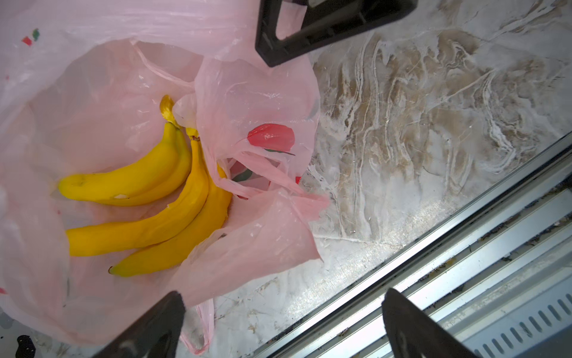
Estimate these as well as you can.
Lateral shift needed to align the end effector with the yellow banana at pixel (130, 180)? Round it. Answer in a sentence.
The TCP must translate sideways to align with the yellow banana at pixel (130, 180), by 17 cm to the left.
